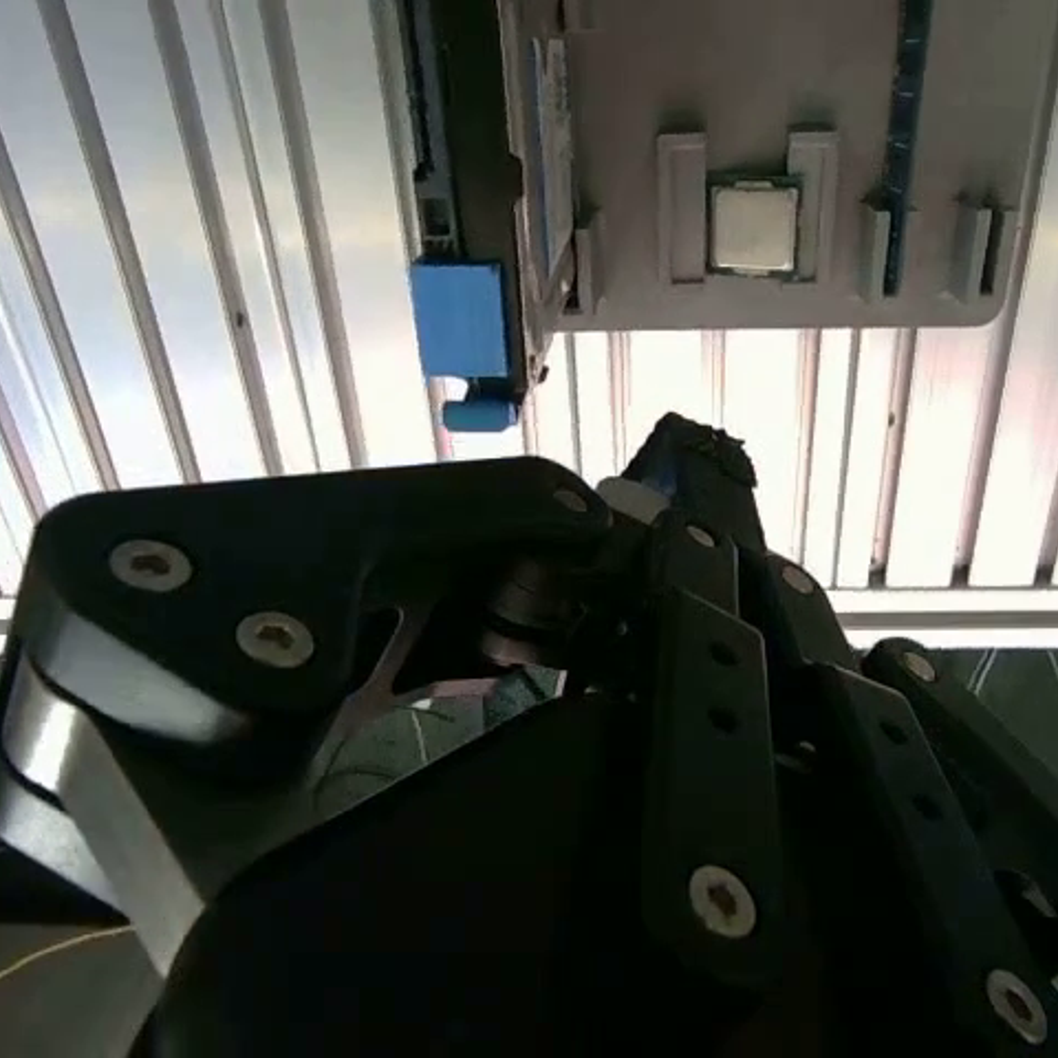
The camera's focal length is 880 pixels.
What's the grasp width for the small square silver processor chip? Reply in plain English.
Answer: Probably around 32 millimetres.
